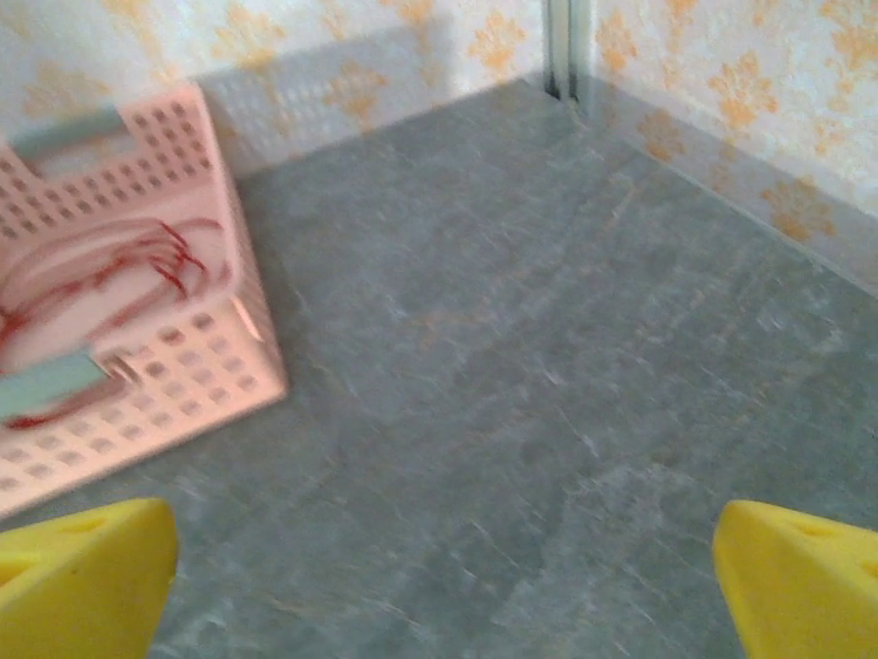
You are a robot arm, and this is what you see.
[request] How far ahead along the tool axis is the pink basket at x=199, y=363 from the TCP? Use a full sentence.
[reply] The gripper's remaining advance to be level with the pink basket is 14.5 centimetres.
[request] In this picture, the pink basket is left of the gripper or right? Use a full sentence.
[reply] The pink basket is positioned to the gripper's left.
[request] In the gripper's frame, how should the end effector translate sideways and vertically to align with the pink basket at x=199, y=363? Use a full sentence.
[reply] The alignment correction needed for the pink basket at x=199, y=363 in the end effector's frame is 11.3 centimetres left and 5.1 centimetres down.
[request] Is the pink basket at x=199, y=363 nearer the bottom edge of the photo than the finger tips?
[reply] No.
